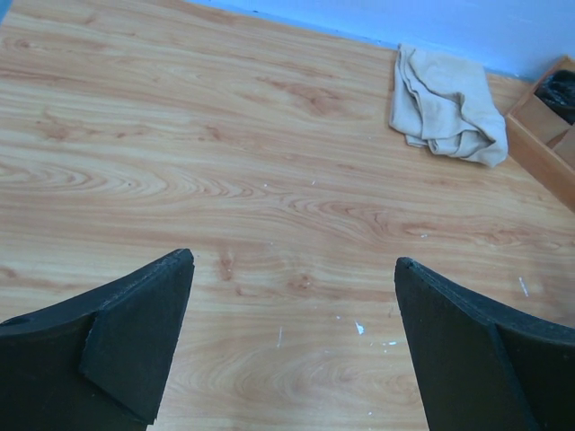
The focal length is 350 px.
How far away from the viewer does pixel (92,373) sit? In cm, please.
7.9 cm.
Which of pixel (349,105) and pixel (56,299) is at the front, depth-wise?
Pixel (56,299).
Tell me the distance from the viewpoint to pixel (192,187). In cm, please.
42.4 cm.
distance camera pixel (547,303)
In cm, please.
47.4 cm.
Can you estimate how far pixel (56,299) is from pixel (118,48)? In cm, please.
34.4 cm.
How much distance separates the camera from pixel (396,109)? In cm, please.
52.9 cm.
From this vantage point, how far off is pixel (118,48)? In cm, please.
48.1 cm.
